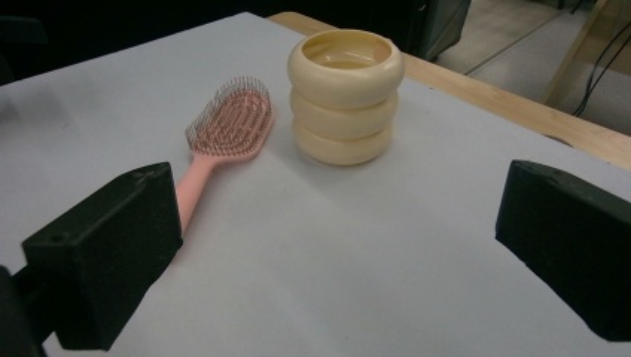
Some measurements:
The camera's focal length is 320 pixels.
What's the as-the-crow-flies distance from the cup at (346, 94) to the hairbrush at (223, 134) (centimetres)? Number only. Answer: 14.7
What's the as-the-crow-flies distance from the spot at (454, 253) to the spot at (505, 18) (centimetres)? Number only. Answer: 283.3
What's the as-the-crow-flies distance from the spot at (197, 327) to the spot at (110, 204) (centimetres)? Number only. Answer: 17.9
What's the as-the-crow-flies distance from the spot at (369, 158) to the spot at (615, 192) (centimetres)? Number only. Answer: 22.2
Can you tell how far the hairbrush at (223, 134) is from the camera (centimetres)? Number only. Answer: 34.0
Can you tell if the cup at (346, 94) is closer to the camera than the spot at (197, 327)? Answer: No.
